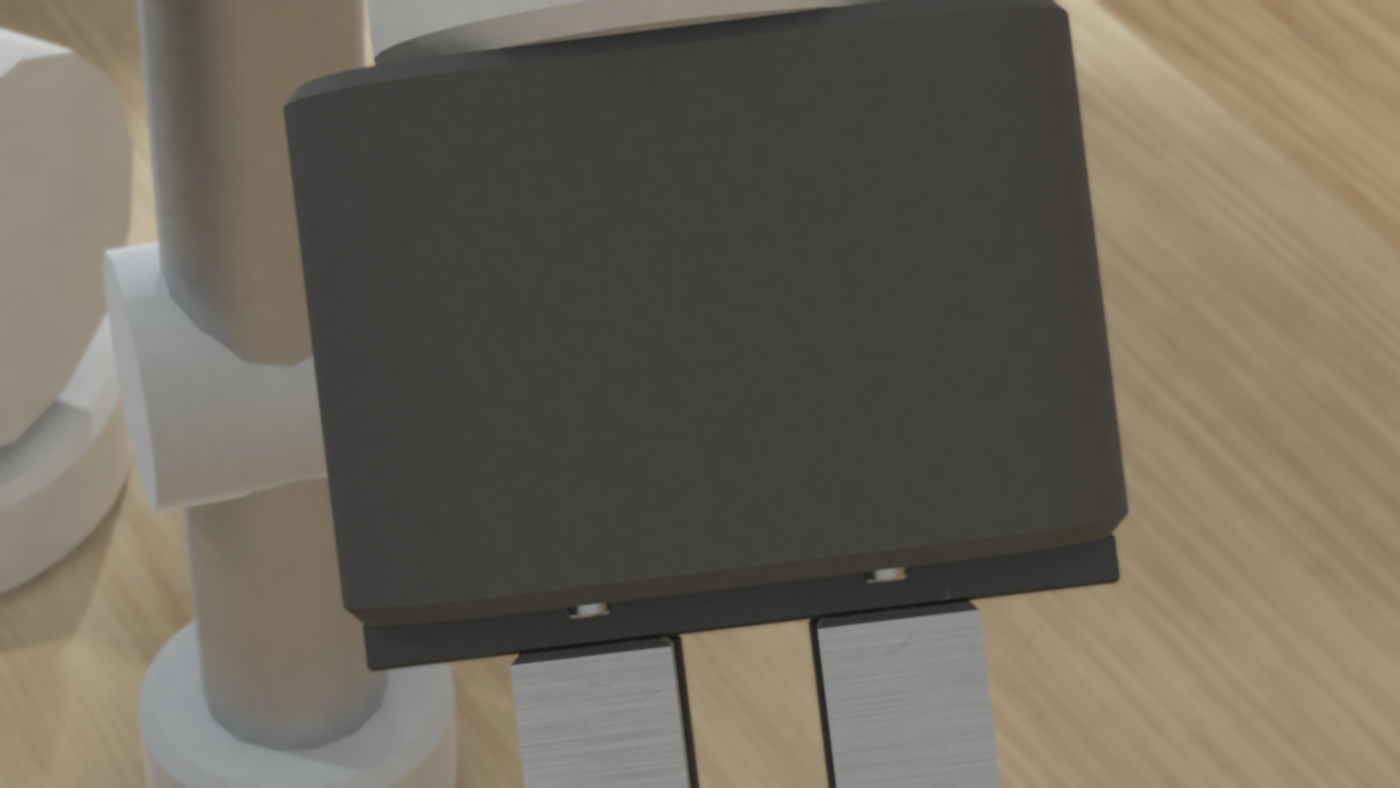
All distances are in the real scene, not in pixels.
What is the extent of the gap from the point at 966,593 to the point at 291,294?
12.12 inches

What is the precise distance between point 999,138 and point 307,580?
15.07 inches

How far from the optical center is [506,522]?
1.155 ft

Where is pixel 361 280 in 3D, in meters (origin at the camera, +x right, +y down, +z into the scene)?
(-0.038, -0.013, 0.356)

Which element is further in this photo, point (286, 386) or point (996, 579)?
point (286, 386)

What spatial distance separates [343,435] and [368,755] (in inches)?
15.43

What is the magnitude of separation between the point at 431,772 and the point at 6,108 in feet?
0.630

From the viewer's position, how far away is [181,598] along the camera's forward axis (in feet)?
2.730

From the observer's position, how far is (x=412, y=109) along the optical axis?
35.3 cm

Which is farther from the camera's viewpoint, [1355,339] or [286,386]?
[1355,339]

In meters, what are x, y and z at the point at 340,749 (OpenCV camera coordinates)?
(-0.085, 0.084, 0.743)

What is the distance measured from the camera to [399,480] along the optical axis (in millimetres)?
355

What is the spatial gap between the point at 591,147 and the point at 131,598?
506 mm

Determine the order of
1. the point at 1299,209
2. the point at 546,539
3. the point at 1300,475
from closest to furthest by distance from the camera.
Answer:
the point at 546,539, the point at 1300,475, the point at 1299,209

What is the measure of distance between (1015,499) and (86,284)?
518 millimetres

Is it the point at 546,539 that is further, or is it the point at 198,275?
the point at 198,275

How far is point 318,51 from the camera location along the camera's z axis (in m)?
0.614

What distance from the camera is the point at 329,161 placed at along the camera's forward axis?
1.173 ft

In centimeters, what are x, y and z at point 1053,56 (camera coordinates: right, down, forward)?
(4.0, -3.8, 35.9)

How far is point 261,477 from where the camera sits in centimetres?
68.0

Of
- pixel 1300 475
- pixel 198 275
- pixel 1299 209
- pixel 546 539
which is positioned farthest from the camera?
pixel 1299 209

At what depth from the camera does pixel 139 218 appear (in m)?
0.961

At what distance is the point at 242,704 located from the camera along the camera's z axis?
28.97 inches
